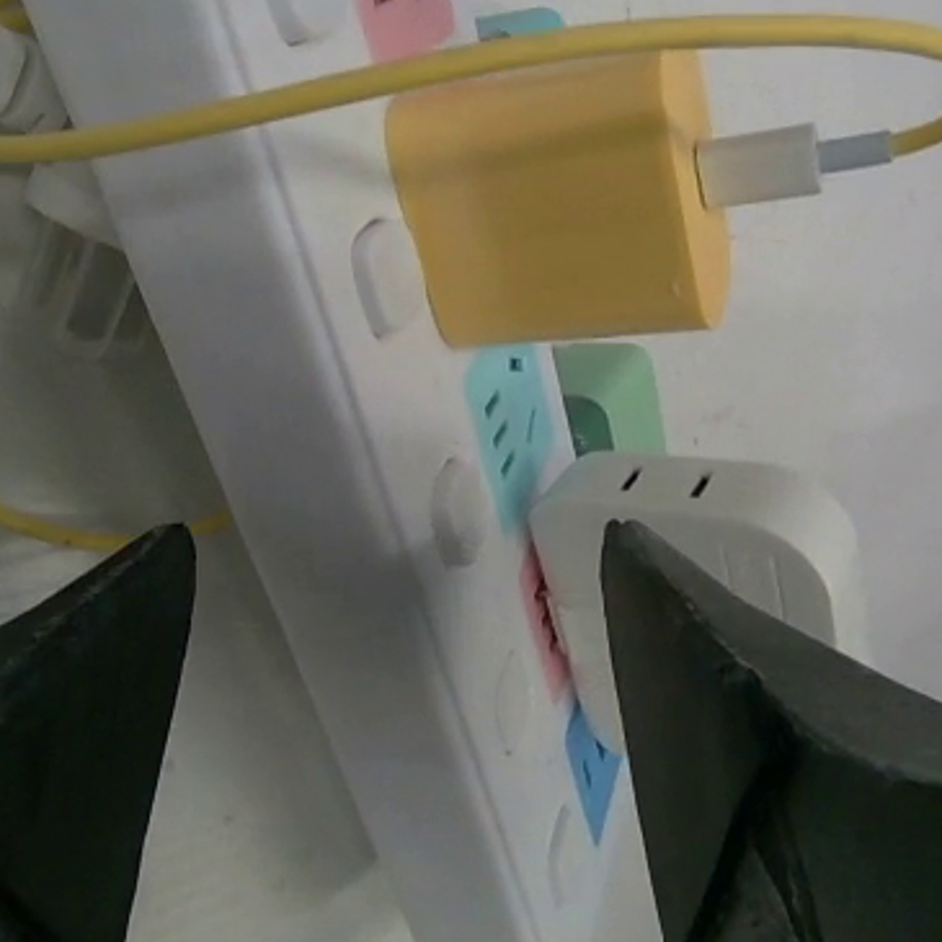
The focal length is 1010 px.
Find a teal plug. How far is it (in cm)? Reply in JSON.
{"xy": [607, 380], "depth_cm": 23.8}
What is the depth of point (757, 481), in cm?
16.6
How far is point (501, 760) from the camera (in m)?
0.175
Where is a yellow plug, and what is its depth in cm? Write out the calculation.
Pixel: (551, 189)
Opposite edges: (412, 231), (700, 186)
Size in the image = sqrt((700 - 412)^2 + (231 - 186)^2) = 291 px
Real size ≈ 4.2 cm
Distance = focal length * real size / size in the image = 1010 * 4.2 / 291 = 14.6 cm
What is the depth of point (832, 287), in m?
0.379
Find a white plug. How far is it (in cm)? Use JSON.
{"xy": [767, 535], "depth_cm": 15.8}
